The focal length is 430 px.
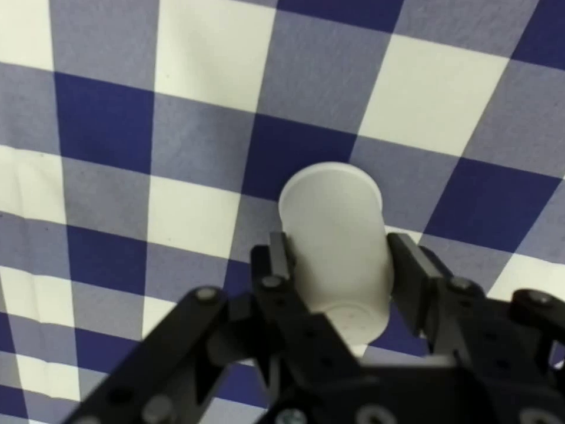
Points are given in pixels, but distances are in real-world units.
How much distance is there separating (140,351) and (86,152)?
0.426ft

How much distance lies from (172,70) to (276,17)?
0.152 feet

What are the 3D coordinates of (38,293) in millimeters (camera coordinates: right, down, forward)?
(-145, 48, 248)

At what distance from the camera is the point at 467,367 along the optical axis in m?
0.094

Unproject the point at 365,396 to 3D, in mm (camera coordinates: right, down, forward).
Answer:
(15, 33, 78)

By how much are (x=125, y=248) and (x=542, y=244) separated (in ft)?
0.658

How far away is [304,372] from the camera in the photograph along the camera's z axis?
0.286 feet

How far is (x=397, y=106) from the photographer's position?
0.173 m

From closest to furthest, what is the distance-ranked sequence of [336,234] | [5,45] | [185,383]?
[185,383]
[336,234]
[5,45]

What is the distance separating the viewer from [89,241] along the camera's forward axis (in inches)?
8.78

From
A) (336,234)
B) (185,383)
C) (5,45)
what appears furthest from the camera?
(5,45)

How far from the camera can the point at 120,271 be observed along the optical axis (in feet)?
0.764

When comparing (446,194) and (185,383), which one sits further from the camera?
(446,194)

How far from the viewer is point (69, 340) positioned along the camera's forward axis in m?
0.269

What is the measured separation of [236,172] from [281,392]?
110 millimetres

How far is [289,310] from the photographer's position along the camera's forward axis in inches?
4.44

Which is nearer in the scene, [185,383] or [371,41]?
[185,383]

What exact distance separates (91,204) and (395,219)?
147 millimetres

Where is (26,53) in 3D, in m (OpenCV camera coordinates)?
(-0.105, -0.065, 0.172)

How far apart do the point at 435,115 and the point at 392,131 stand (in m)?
0.017

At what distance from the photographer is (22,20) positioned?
165 mm

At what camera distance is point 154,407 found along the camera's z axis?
81mm

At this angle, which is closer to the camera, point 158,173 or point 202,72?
point 202,72
